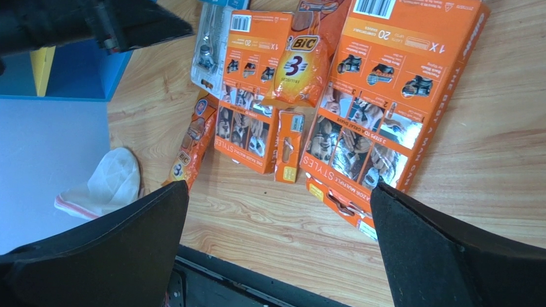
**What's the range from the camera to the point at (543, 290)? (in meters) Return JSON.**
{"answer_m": 0.051}

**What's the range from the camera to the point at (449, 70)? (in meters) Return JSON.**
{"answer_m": 0.214}

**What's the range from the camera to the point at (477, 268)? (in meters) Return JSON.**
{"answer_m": 0.066}

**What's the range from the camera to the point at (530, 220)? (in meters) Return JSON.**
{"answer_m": 0.208}

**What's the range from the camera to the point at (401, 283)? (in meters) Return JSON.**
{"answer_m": 0.110}

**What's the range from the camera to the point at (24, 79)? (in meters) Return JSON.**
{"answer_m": 0.665}

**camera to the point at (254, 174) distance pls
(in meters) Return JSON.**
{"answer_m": 0.406}

